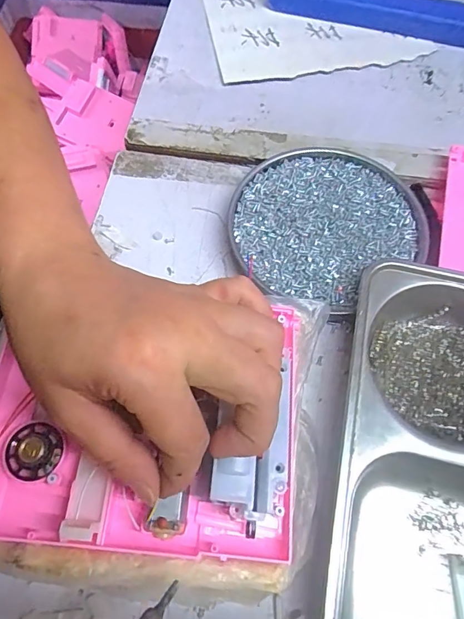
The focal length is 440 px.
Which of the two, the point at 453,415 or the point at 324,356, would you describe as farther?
the point at 324,356

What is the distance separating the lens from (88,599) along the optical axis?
237 mm

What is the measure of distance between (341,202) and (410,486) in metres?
0.194

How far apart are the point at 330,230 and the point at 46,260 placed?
0.202 meters

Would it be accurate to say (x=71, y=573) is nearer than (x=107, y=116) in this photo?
Yes

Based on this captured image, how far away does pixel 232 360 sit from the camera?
0.600 ft

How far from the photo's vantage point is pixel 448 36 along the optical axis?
1.382 ft

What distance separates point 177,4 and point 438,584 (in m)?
0.532

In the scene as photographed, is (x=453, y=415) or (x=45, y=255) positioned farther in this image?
(x=453, y=415)

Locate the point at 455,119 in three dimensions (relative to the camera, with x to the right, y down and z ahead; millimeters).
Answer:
(191, -163, 379)

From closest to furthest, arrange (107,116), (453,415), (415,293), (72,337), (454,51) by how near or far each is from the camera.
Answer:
(72,337) < (453,415) < (415,293) < (454,51) < (107,116)

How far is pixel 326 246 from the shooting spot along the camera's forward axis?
319mm

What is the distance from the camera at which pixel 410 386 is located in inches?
10.59

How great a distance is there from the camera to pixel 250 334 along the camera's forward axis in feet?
0.643

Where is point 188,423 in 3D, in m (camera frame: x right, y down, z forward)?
(-0.018, 0.046, 0.181)

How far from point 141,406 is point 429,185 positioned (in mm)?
296

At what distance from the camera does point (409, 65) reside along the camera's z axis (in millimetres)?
408

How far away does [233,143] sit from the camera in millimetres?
361

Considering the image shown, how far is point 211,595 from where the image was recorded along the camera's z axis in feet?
0.705

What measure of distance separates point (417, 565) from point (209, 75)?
0.398 metres

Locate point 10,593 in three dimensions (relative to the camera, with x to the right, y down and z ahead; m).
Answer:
(-0.116, 0.148, 0.235)

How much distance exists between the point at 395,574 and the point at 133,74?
104.4cm

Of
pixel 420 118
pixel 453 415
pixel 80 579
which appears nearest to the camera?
pixel 80 579
